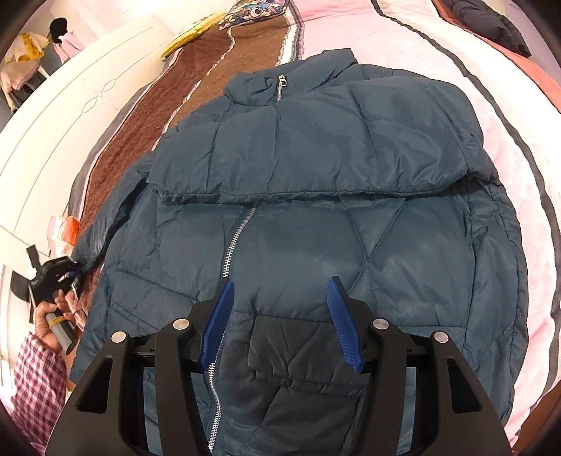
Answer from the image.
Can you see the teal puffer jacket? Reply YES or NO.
YES.
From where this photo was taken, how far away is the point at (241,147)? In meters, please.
0.213
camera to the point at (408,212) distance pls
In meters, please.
0.142
